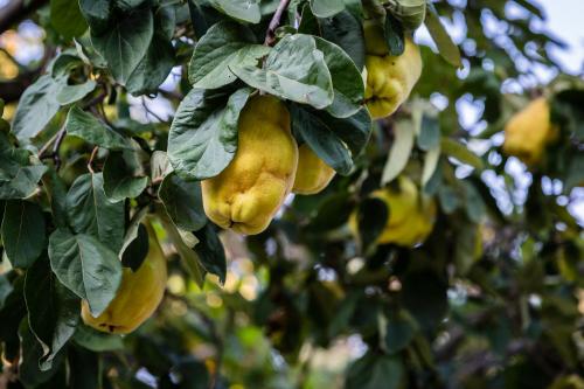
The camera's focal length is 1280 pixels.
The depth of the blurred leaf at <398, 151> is 1.359m.
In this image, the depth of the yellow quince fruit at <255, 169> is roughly 0.878m.
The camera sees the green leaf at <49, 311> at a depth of 0.973m.
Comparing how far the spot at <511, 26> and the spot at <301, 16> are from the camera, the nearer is the spot at <301, 16>.
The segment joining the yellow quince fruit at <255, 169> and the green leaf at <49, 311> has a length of 0.214m.
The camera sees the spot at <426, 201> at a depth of 1.449m.
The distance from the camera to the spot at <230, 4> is 0.914m.
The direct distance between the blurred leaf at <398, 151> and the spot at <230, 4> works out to 0.481m.
